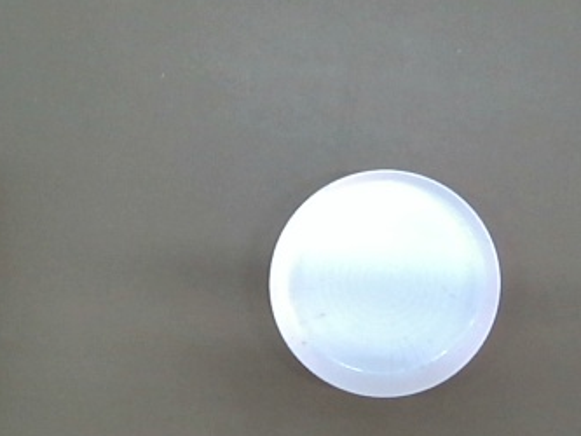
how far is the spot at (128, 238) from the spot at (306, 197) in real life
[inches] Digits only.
6.0
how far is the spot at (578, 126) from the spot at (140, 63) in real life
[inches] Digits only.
14.2
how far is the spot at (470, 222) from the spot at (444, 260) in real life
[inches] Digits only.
1.5
